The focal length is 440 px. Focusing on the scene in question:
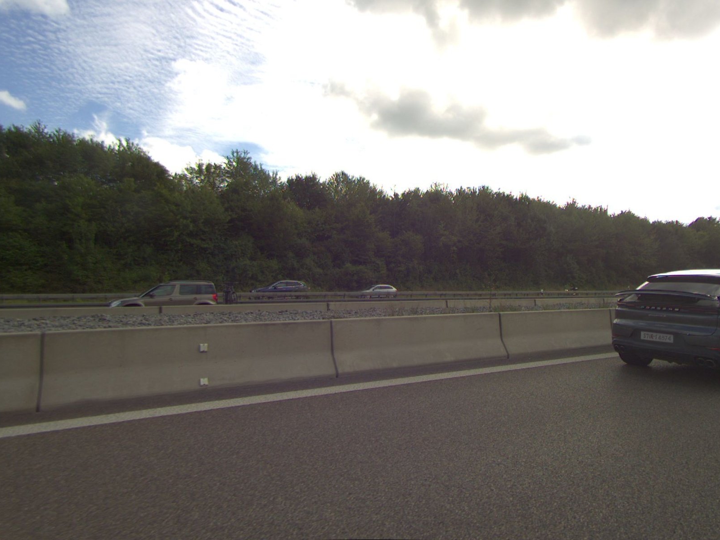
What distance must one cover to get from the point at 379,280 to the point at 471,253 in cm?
1805

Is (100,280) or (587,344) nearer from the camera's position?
(587,344)

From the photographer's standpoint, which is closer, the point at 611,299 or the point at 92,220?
the point at 611,299

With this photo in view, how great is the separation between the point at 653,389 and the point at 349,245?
170 feet

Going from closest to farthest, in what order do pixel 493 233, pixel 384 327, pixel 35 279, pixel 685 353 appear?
pixel 685 353 → pixel 384 327 → pixel 35 279 → pixel 493 233

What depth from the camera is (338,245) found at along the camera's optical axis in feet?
185

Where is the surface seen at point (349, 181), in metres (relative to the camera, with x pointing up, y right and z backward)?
(13.16, -1.49, -68.85)

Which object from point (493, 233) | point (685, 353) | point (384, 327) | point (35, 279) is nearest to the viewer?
point (685, 353)

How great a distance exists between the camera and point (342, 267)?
53091 millimetres

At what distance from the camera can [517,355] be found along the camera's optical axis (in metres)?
8.11

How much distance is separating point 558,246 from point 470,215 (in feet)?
68.2

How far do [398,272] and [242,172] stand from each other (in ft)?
82.7

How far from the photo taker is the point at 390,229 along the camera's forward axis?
6860 cm

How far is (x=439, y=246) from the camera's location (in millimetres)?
65059

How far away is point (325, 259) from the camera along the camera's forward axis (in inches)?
2112

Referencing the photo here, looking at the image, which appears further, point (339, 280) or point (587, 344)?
point (339, 280)

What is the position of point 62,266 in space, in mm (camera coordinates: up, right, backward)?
(322, -26787, -40936)

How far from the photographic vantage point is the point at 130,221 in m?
46.5

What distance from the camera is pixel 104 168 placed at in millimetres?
49466

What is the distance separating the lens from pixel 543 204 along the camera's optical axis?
78666mm

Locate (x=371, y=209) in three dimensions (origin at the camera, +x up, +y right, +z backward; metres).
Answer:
(9.33, 1.91, -71.00)

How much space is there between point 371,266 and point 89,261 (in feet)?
102

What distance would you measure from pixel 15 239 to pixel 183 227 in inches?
543
